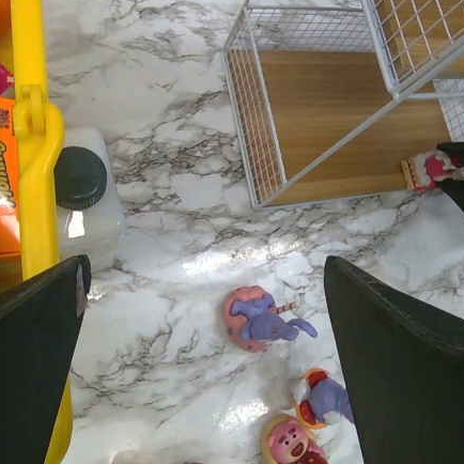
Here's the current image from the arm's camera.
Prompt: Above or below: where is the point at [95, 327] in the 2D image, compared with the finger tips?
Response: below

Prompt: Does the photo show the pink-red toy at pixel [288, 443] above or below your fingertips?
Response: below

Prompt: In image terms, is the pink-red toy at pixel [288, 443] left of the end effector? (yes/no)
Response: no

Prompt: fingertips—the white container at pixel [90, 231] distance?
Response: ~12.7 centimetres

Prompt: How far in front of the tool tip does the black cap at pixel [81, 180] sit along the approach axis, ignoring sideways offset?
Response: ~8.7 centimetres

